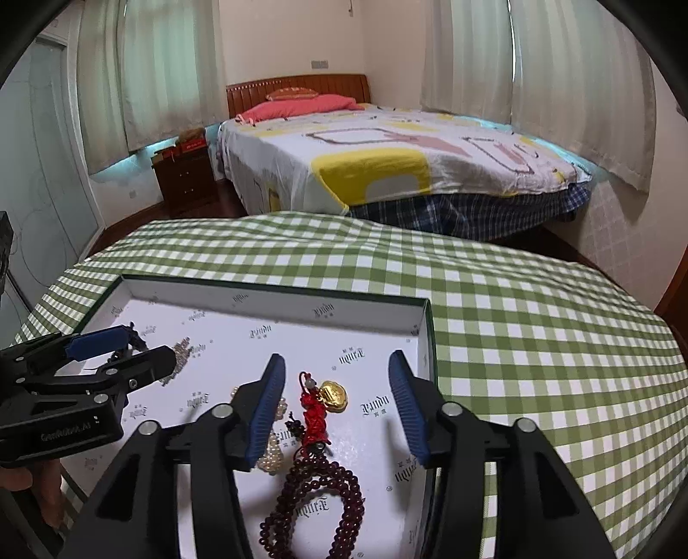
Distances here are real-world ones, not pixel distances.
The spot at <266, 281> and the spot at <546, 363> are 27.3 cm apart.
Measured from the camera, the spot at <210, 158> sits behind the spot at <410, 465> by 158.1 cm.
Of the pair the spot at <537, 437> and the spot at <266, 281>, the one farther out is the spot at <266, 281>.
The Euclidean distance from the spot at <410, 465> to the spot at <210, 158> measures 222.3 cm.
